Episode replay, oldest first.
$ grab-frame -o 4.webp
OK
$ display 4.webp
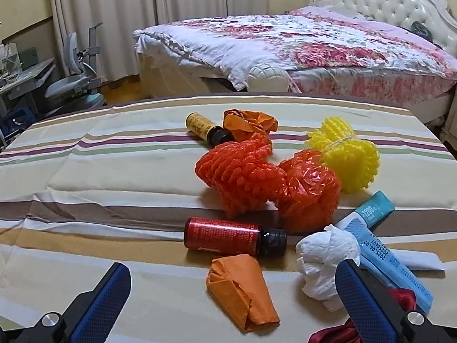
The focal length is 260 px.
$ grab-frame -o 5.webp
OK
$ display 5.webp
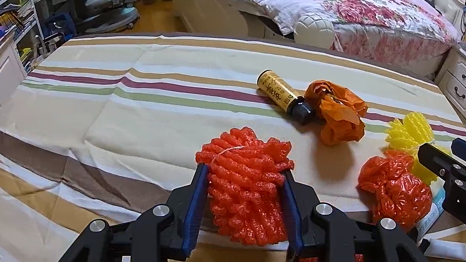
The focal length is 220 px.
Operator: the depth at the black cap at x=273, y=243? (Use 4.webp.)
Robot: Its depth is about 16.8 centimeters.
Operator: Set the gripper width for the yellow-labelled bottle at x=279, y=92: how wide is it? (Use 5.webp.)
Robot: Approximately 2.3 centimeters.
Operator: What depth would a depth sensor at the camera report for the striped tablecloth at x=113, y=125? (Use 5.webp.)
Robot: I'd estimate 19.1 centimeters.
